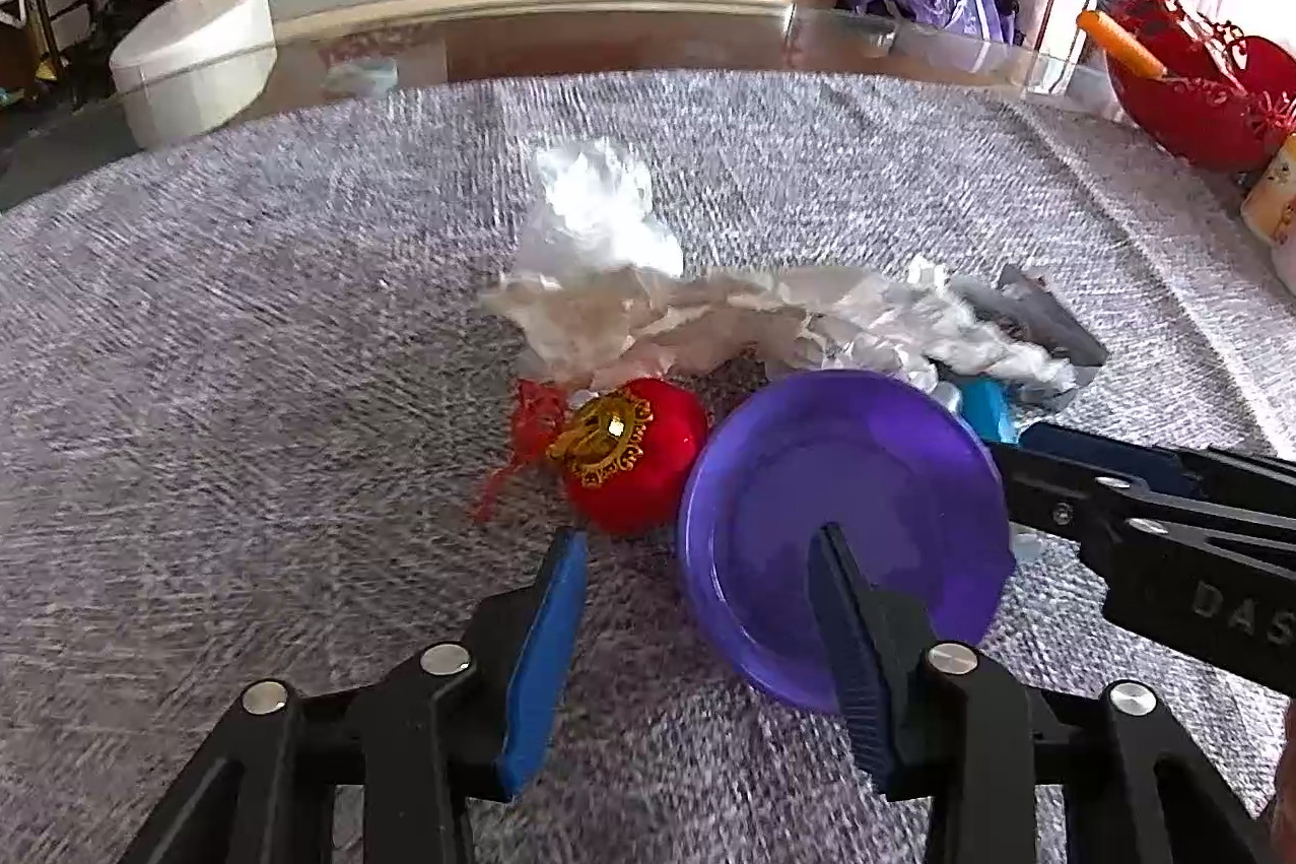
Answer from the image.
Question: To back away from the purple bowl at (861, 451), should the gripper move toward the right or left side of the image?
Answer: Left.

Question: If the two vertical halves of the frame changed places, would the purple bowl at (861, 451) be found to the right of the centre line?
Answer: No.

